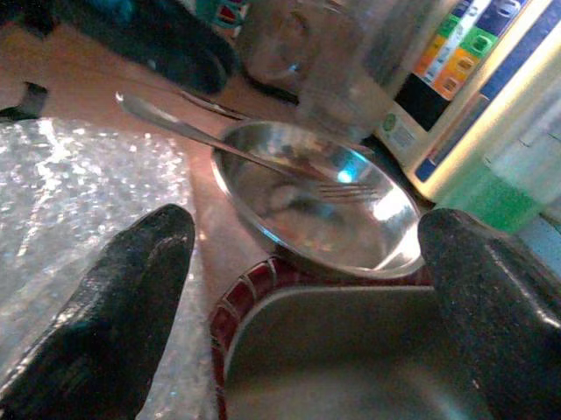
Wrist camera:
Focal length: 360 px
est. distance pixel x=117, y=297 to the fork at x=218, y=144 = 0.171 m
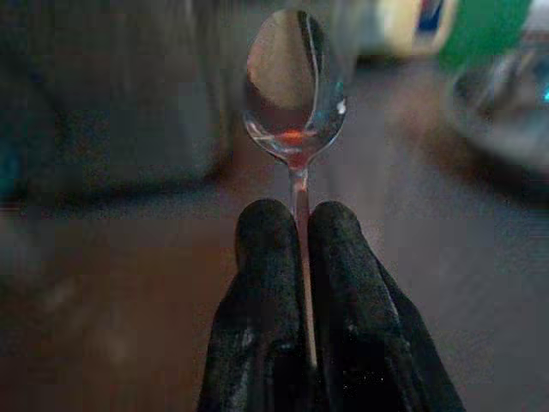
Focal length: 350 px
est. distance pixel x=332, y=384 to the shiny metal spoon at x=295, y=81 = 0.100 m
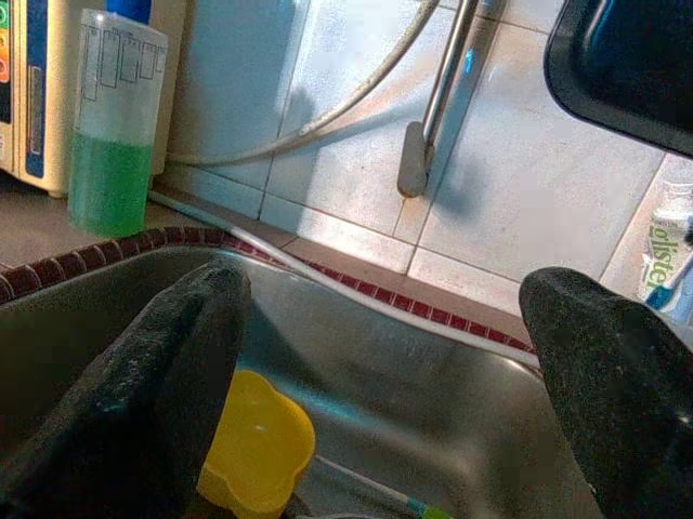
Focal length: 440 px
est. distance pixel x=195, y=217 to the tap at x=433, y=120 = 0.268 m
